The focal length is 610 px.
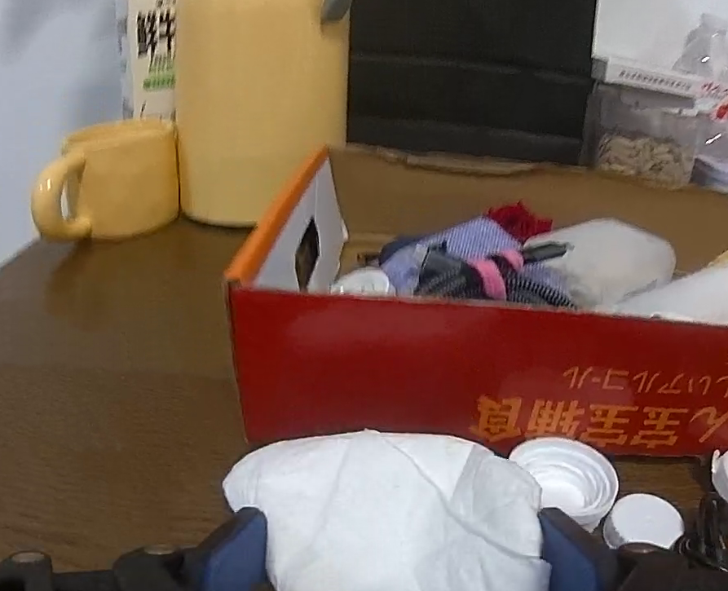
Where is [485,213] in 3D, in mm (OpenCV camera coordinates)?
(81, -56, 405)

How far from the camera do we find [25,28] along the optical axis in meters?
0.650

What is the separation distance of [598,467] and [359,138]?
44.1 cm

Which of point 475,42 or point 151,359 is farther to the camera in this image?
point 475,42

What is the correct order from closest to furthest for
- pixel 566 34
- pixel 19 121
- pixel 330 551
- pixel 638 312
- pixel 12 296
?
pixel 330 551 → pixel 638 312 → pixel 12 296 → pixel 566 34 → pixel 19 121

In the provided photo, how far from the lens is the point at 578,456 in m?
0.206

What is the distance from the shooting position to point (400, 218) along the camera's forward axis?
419 millimetres

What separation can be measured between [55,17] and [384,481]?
2.482 ft

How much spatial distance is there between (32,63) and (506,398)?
75.3 centimetres

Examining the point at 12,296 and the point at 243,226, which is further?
the point at 243,226

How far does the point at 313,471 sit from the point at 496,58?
1.596 ft

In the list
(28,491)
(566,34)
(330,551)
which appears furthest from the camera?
(566,34)

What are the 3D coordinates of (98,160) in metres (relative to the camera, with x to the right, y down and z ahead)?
(-0.199, -0.105, 0.419)

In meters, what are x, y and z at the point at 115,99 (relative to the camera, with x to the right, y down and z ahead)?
(-0.308, -0.250, 0.687)

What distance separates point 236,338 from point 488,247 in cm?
16.8

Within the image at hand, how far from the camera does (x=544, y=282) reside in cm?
28.9

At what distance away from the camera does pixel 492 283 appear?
0.274m

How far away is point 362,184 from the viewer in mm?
411

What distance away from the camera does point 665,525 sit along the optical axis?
183mm

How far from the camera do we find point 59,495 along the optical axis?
0.205 meters

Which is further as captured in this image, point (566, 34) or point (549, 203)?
point (566, 34)

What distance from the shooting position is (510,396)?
8.28 inches

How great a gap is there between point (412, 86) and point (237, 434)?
0.412m
